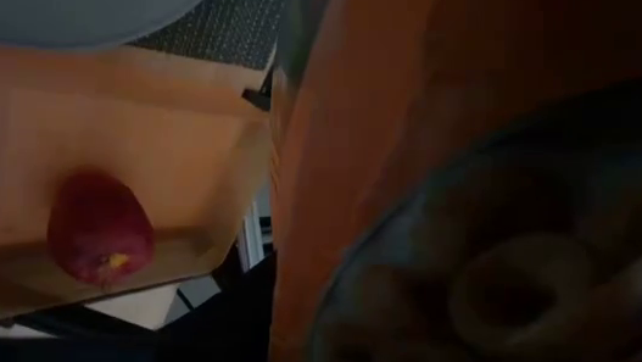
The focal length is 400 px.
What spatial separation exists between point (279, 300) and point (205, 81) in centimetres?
32.1

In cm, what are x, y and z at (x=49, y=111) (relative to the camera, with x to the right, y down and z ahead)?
(-19.2, -4.9, 28.3)

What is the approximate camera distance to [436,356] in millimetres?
60

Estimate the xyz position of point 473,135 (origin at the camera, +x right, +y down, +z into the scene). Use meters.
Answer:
(0.020, -0.006, 0.050)

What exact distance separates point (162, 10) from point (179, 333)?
0.906ft

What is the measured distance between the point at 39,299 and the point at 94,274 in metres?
0.06

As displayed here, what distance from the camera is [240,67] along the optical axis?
1.203 ft

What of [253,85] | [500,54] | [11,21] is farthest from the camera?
[253,85]

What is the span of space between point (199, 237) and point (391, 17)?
0.42 meters

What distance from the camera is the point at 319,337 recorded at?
0.06 meters

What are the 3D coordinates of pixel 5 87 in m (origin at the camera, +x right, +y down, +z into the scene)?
(-0.201, -0.060, 0.256)

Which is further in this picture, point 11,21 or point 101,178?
point 101,178

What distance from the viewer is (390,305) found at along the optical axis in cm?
5.9

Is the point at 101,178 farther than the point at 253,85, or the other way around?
the point at 253,85

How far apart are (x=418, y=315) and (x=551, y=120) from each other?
33 mm

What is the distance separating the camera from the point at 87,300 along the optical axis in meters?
0.33

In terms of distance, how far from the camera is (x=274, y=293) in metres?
0.07

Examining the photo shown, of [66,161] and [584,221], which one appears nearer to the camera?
[584,221]

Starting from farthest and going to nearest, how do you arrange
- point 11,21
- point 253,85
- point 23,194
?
point 253,85, point 23,194, point 11,21

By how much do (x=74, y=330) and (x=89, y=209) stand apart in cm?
10.3

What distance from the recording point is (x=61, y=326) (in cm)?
30.9

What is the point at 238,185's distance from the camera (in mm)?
404

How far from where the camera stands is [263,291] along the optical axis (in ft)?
0.24
